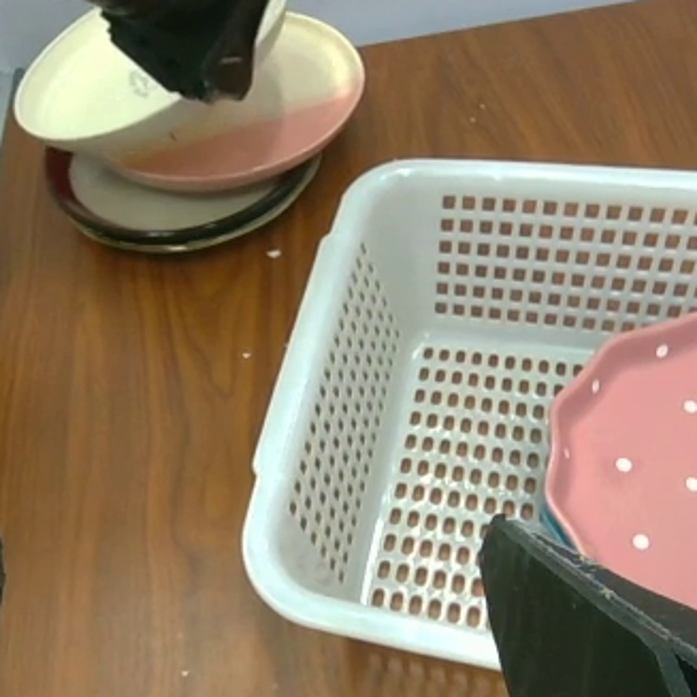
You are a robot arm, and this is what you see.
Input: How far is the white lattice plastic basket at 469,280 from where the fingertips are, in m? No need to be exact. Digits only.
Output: 0.37
